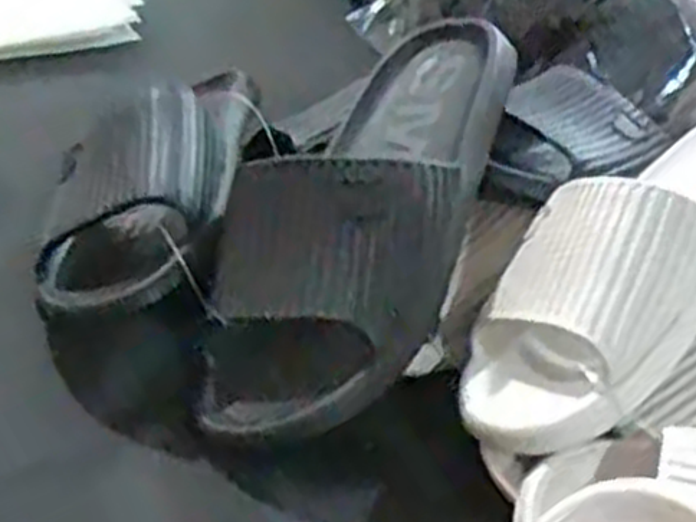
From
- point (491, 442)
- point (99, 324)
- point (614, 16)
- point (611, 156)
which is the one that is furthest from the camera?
point (614, 16)

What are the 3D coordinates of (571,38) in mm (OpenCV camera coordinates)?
(162, -162, 758)

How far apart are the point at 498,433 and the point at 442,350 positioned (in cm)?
9.4

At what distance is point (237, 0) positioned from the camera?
1160 mm

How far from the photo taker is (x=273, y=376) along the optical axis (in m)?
0.494

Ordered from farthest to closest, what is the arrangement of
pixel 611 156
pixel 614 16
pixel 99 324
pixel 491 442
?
pixel 614 16 → pixel 611 156 → pixel 99 324 → pixel 491 442

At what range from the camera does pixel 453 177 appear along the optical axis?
521 mm

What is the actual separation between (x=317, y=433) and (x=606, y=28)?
425 millimetres

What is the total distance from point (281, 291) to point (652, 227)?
0.174 metres

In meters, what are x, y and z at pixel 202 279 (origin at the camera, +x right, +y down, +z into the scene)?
(-0.071, 0.009, 0.516)

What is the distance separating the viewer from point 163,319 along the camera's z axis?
20.30 inches

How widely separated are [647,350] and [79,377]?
26.7 centimetres

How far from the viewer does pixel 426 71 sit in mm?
607

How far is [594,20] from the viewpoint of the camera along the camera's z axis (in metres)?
0.757

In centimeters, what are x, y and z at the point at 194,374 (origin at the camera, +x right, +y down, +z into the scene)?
(-7.3, 5.4, 50.5)

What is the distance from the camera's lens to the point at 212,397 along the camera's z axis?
0.500 m

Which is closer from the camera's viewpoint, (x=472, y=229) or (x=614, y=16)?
(x=472, y=229)

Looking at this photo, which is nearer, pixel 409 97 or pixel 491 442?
pixel 491 442

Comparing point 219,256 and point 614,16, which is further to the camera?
point 614,16

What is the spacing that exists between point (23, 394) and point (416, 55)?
29.1 cm

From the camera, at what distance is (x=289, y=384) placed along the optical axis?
1.603 feet

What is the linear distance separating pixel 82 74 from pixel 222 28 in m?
0.341

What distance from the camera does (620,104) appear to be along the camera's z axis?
63.0 cm
